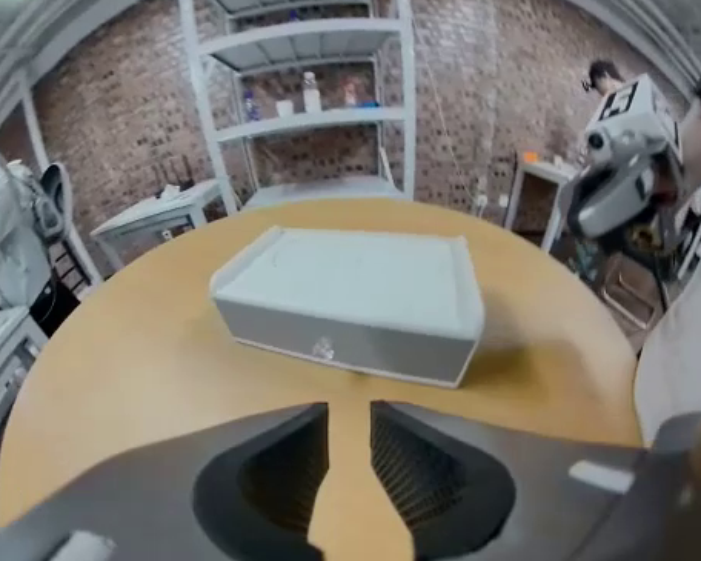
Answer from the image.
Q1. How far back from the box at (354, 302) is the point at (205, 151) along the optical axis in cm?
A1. 143 centimetres

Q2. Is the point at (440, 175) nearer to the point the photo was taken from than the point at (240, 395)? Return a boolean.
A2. false

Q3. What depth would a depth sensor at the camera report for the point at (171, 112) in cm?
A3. 139 centimetres

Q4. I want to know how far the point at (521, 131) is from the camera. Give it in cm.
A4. 156 centimetres

